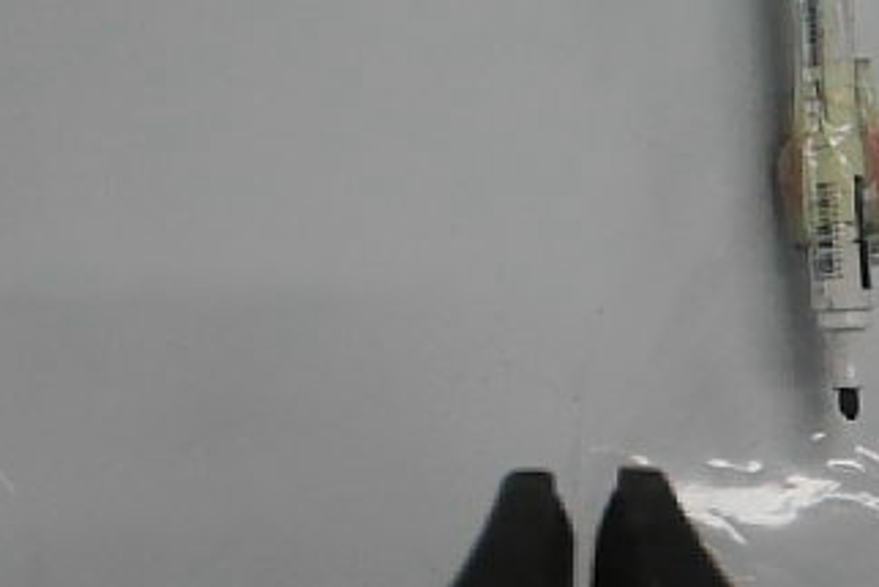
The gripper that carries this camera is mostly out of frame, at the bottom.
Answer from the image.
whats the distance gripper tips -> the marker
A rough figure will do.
From the end effector fingertips to the marker it is 221 millimetres.
